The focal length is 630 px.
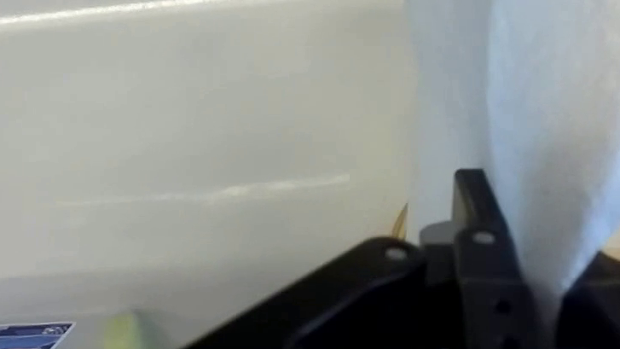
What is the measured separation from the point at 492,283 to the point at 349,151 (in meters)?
0.287

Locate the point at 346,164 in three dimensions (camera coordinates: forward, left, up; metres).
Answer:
(0.391, -0.023, 0.006)

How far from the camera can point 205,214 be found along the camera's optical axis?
0.412 meters

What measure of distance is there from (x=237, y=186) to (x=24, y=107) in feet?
0.434

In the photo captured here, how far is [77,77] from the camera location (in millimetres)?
376

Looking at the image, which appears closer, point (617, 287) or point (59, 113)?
point (617, 287)

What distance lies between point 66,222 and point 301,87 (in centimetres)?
17.8

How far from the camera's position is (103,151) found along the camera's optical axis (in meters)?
0.396

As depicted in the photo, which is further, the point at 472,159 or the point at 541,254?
the point at 472,159

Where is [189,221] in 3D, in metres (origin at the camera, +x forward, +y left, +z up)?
(0.414, 0.077, -0.030)

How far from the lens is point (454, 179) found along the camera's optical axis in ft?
0.524

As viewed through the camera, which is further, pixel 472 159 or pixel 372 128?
pixel 372 128

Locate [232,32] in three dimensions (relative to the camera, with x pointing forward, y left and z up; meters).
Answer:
(0.359, 0.044, 0.081)

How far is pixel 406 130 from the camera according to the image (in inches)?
14.94

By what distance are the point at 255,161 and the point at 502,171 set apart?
10.26 inches

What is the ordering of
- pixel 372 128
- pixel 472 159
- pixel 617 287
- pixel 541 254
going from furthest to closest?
pixel 372 128, pixel 472 159, pixel 541 254, pixel 617 287

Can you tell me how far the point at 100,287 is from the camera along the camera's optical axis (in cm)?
43.9

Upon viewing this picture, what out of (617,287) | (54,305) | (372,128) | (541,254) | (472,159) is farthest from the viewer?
(54,305)

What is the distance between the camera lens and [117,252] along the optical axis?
0.427 meters

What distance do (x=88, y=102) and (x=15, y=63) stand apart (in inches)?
1.73

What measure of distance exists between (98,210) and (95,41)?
111mm

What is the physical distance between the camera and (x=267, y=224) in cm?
41.2

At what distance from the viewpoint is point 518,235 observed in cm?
13.1
